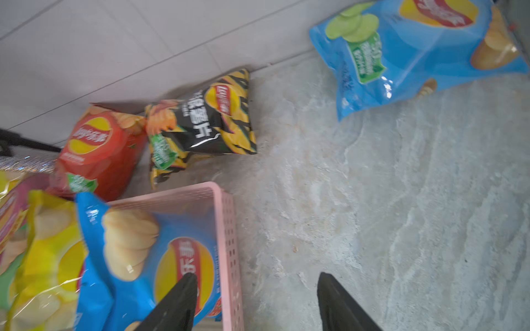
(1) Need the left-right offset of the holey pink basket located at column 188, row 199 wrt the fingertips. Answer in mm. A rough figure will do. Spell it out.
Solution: One hundred fifteen millimetres to the left.
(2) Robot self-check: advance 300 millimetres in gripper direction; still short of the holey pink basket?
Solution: Nope.
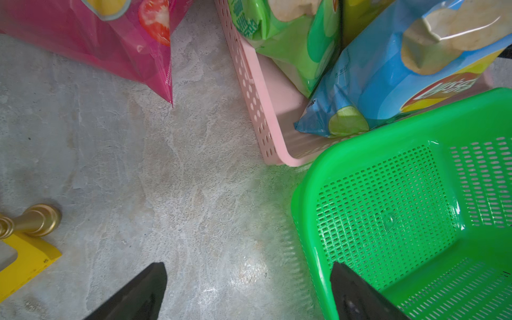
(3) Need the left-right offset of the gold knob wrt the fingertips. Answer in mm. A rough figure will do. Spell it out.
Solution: Two hundred two millimetres to the left.
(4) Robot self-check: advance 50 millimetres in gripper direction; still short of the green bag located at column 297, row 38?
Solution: Yep.
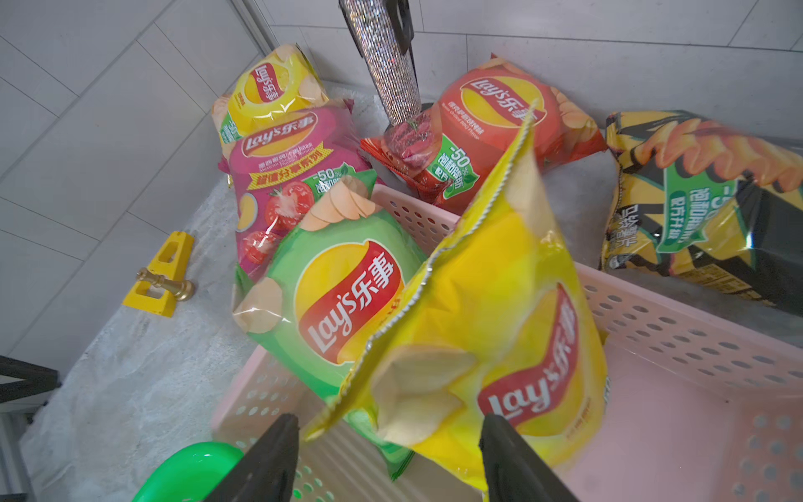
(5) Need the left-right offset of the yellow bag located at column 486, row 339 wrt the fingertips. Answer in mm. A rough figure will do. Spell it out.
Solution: Thirty-eight millimetres to the right.
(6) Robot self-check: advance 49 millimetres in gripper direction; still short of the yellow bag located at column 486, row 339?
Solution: Nope.
